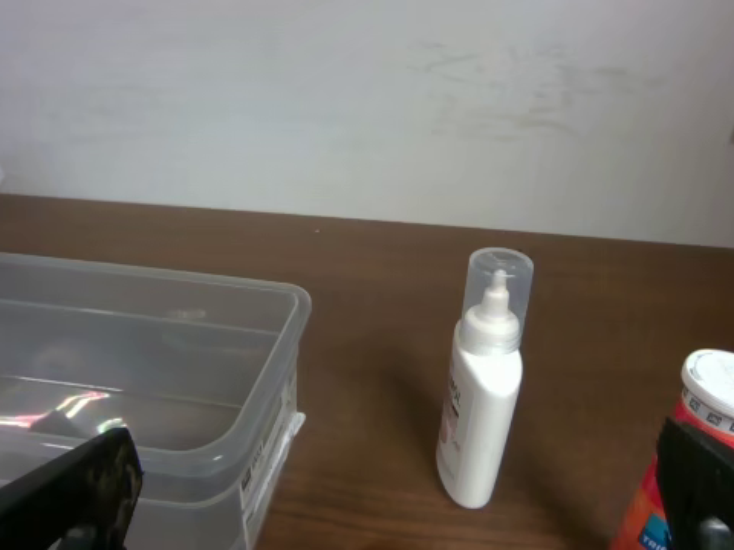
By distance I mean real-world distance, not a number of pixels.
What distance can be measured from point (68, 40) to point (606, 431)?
0.673m

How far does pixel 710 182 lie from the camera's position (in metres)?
0.566

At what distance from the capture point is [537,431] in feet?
1.081

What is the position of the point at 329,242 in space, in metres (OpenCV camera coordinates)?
(-0.043, -0.038, 0.575)

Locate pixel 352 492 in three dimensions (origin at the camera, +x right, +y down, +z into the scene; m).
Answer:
(-0.008, 0.125, 0.284)

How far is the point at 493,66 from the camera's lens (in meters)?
0.531

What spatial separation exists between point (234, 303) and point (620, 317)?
13.99 inches

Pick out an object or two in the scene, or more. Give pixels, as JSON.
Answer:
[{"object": "clear cap", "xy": [519, 281]}]

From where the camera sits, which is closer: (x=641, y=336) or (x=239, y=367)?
(x=239, y=367)

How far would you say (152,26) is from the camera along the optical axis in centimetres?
55.2

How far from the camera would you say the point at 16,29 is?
572mm

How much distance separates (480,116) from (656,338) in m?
0.297

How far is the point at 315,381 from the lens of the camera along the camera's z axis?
0.366 metres

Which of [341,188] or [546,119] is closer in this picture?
[546,119]

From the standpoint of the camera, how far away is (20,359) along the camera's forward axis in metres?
0.343

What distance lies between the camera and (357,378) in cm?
36.9

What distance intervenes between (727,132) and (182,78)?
0.618 m

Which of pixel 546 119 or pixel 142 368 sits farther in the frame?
pixel 546 119
